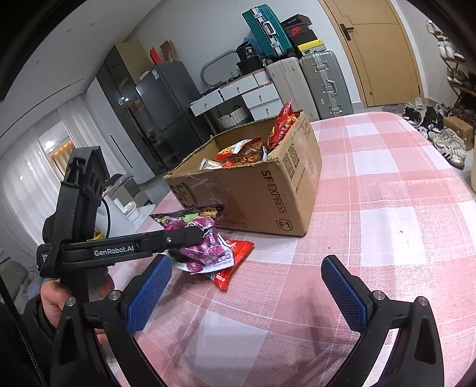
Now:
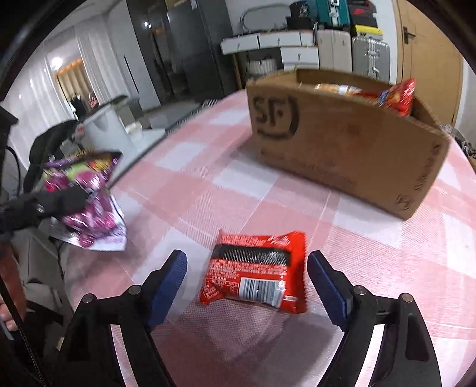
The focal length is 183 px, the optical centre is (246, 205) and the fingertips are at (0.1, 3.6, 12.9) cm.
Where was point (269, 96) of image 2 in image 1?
[174, 184]
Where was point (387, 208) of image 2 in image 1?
[278, 233]
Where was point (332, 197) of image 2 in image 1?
[239, 237]
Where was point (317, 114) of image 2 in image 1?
[197, 187]
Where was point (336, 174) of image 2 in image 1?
[231, 221]
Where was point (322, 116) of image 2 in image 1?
[200, 188]
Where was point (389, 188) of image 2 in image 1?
[265, 219]
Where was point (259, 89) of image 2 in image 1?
[169, 181]
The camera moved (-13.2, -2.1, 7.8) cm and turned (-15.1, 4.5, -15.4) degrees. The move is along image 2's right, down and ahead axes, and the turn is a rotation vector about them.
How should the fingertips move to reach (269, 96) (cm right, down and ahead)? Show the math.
In image 1: (174, 184)
Lens distortion: too large to triangulate
Depth by eye ≈ 16.1 cm
Right of the camera ≈ 2.3 cm
Down from the camera ≈ -11.0 cm
From the fingertips = (right, down, depth) − fingertips = (2.3, -11.0, 16.1) − (0.1, 3.6, 12.9) = (2.2, -14.6, 3.2) cm
Between the fingers? no
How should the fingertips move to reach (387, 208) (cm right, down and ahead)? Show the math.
In image 1: (278, 233)
Lens distortion: too large to triangulate
Depth by eye ≈ 15.4 cm
Right of the camera ≈ 15.2 cm
Down from the camera ≈ 0.3 cm
From the fingertips = (right, down, depth) − fingertips = (15.2, 0.3, 15.4) − (0.1, 3.6, 12.9) = (15.1, -3.3, 2.5) cm
Between the fingers? no
